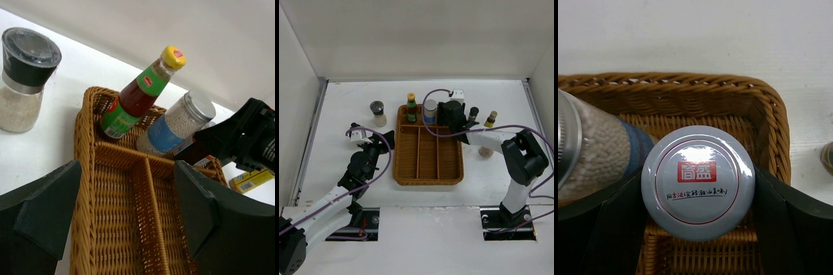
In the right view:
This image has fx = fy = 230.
### How much is the width of the white-lidded jar at column 697, row 180? In millimetres, please. Just the number.
59

### Which one is more distant from the lens: the wicker tray at column 776, row 132 or the silver-capped jar at column 592, row 155?
wicker tray

